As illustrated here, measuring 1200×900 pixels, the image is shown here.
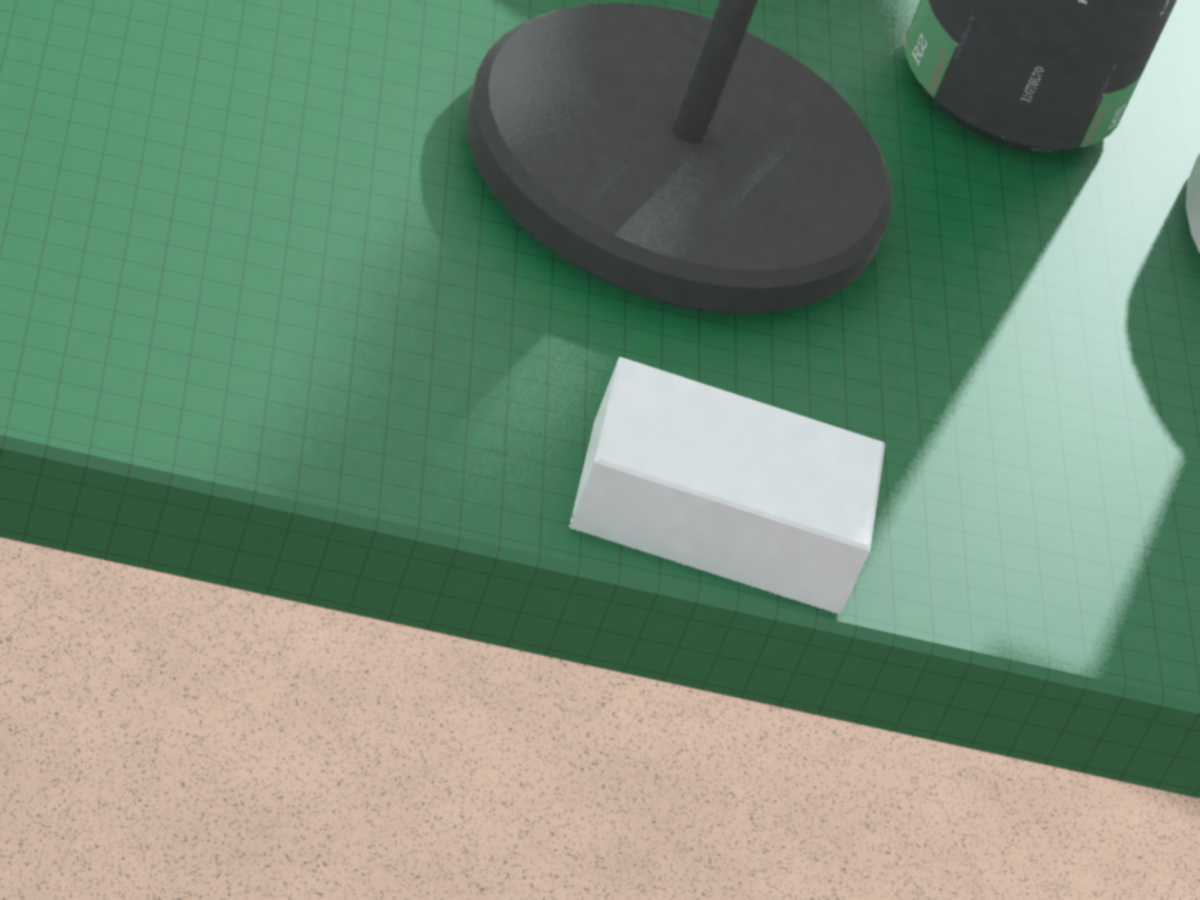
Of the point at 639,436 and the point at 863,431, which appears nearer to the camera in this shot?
the point at 639,436

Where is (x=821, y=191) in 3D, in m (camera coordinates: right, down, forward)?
(0.055, -0.064, 0.946)

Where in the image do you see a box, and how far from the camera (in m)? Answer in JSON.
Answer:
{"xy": [729, 486], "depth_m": 0.842}

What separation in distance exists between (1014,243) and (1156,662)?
0.147 metres

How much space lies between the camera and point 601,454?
83.7cm

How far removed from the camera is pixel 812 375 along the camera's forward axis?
91.4cm

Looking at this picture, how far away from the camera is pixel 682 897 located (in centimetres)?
208.8

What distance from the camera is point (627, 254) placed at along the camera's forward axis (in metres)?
0.909

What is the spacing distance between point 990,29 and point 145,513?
279 mm

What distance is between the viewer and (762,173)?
0.944 m

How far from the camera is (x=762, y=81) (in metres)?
0.973

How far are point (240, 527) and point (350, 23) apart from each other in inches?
7.16

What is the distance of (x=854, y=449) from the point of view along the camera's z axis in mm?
863

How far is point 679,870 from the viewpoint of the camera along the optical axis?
210.3cm

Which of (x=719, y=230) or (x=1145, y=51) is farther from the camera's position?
(x=1145, y=51)

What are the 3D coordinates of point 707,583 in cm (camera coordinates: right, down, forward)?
(2.4, 3.0, 85.0)

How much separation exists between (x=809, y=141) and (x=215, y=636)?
1.217 meters

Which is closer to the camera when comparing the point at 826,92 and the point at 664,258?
the point at 664,258
